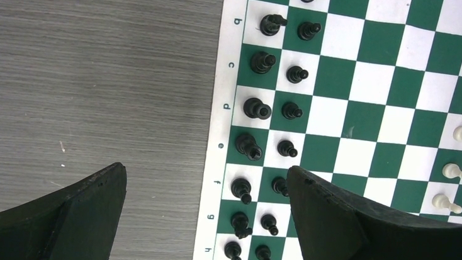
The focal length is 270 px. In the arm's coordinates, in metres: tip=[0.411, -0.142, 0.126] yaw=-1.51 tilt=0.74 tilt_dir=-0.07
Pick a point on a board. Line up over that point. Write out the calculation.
Board: at (377, 96)
Where the gripper would land: (193, 140)
Offset right in the picture ≈ 0.179 m
Offset up in the picture ≈ 0.041 m
Picture right, in the arm's axes = (cos(yaw), sin(yaw)) = (cos(-1.51), sin(-1.51)) = (0.061, -0.998)
Picture up, in the arm's axes = (-sin(yaw), cos(yaw)) = (0.998, 0.061)
Move = offset right × picture right + offset up × picture up = 0.179 × (0.061, -0.998) + 0.041 × (0.998, 0.061) = (0.052, -0.176) m
New position = tip + move = (0.411, -0.142) + (0.052, -0.176) = (0.463, -0.318) m
Distance to move = √(0.052² + (-0.176)²) = 0.184 m
Lined up to begin with (within 0.02 m)? 0.184 ≥ 0.02, so no
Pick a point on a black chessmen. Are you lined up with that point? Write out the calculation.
Black chessmen: at (274, 21)
Where the gripper would land: (193, 140)
Offset right in the picture ≈ 0.061 m
Offset up in the picture ≈ 0.099 m
Picture right, in the arm's axes = (cos(yaw), sin(yaw)) = (cos(-1.51), sin(-1.51)) = (0.061, -0.998)
Picture up, in the arm's axes = (-sin(yaw), cos(yaw)) = (0.998, 0.061)
Move = offset right × picture right + offset up × picture up = 0.061 × (0.061, -0.998) + 0.099 × (0.998, 0.061) = (0.103, -0.055) m
New position = tip + move = (0.411, -0.142) + (0.103, -0.055) = (0.514, -0.197) m
Distance to move = √(0.103² + (-0.055)²) = 0.117 m
Lined up (within 0.02 m)? 0.117 ≥ 0.02, so no
